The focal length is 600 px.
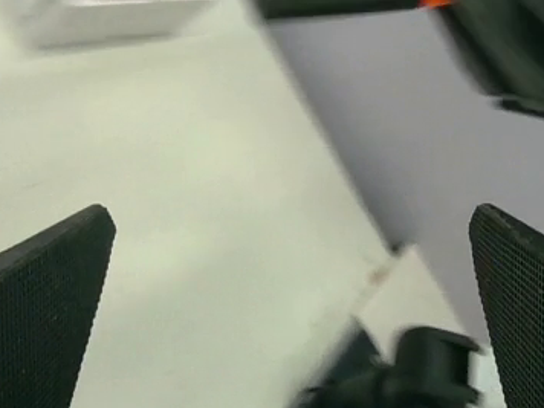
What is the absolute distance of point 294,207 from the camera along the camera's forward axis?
0.642 m

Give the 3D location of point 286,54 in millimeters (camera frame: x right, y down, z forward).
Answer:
(19, -188, 736)

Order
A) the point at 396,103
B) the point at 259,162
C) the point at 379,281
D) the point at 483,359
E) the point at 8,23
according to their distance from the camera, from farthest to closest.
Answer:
1. the point at 396,103
2. the point at 379,281
3. the point at 259,162
4. the point at 483,359
5. the point at 8,23

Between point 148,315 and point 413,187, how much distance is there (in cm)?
44.5

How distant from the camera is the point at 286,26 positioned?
0.760m

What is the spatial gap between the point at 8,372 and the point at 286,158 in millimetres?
564

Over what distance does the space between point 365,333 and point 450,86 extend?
1.043 feet

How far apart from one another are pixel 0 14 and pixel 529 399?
476 mm

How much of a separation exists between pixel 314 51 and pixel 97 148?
1.345 ft

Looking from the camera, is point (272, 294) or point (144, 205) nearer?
point (144, 205)

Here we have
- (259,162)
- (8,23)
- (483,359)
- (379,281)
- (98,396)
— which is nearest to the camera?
(98,396)

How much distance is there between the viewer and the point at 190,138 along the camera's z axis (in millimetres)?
565

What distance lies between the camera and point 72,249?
13.2 centimetres

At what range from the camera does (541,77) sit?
254 millimetres

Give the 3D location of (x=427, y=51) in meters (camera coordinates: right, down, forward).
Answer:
(0.194, -0.191, 0.721)

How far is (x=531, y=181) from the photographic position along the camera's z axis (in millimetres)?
707

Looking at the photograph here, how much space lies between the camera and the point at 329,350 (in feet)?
1.985

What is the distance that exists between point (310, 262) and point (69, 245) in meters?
0.508

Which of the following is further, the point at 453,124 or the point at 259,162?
the point at 453,124

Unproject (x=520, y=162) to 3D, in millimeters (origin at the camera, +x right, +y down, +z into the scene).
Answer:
(304, -50, 706)

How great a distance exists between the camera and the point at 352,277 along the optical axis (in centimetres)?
67.2

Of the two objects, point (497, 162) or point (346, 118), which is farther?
point (346, 118)

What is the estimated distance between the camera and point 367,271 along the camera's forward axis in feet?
2.291
